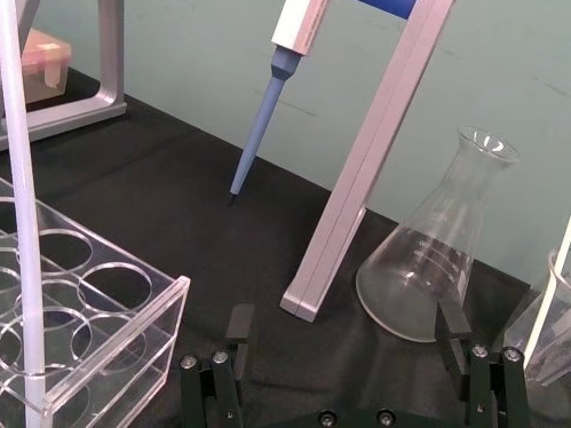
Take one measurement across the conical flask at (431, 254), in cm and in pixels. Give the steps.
Physical size ≈ 15.3 cm
Edge pixels: (382, 324), (510, 145)
Apparent size = sqrt((510 - 382)^2 + (324 - 145)^2) = 220 px
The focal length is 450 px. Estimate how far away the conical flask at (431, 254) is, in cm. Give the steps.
Distance from the camera = focal length * physical size / apparent size = 450 * 15.3 / 220 = 31.3 cm
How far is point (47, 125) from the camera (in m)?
0.390
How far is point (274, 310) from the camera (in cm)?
31.0
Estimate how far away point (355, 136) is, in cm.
72.7
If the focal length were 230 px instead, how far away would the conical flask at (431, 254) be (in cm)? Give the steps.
Distance from the camera = focal length * physical size / apparent size = 230 * 15.3 / 220 = 16.0 cm
